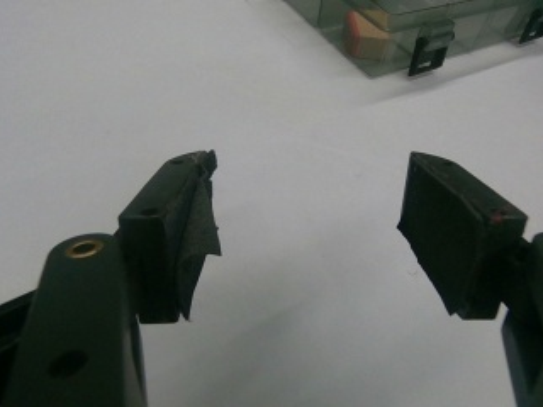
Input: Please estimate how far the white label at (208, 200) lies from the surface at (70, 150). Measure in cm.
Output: I can't answer that: there isn't a white label in the photo.
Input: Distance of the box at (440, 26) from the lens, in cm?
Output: 21.3 centimetres
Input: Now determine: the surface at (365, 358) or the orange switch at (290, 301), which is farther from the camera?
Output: I don't see the orange switch anywhere in the frame.
